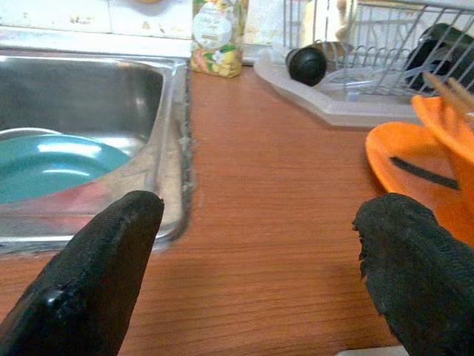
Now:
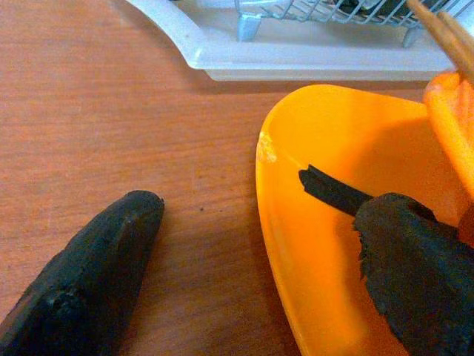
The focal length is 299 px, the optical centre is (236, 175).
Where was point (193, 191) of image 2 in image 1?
[334, 163]
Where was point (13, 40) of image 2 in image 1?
[229, 108]
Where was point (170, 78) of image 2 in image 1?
[309, 123]
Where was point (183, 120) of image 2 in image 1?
[322, 139]
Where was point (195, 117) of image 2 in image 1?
[327, 138]
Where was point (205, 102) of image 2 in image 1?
[331, 133]
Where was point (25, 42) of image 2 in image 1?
[234, 109]
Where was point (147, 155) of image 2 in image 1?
[308, 150]
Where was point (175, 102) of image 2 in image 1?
[315, 132]
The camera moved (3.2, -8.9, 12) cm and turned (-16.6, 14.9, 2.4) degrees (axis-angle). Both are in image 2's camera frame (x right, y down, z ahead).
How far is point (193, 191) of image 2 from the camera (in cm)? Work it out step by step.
Same point in image 1: (334, 163)
Lens distortion: small
With the camera's turn undone = (334, 163) rotated by (16.6, -14.9, -2.4) degrees = (253, 72)
Parallax in y = 72 - 191 = -119 px
Pixels from centre = 72 - 175 = -103 px
Depth = (focal length × move down - pixels from centre × move ahead) / parallax = (299 × (-8.9) - (-103) × 12) / (-119) = (-2661.1 - (-1236)) / (-119) = -1425.1 / (-119) = 12.0 cm
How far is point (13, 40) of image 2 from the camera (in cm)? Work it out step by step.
Same point in image 1: (229, 108)
Lens distortion: small
With the camera's turn undone = (229, 108) rotated by (16.6, -14.9, -2.4) degrees = (137, 4)
Parallax in x = 137 - 13 = 124 px
Pixels from centre = 137 - 236 = -99 px
Depth = (focal length × move right - pixels from centre × move ahead) / parallax = (299 × 3.2 - (-99) × 12) / 124 = (956.8 - (-1188)) / 124 = 2144.8 / 124 = 17.3 cm
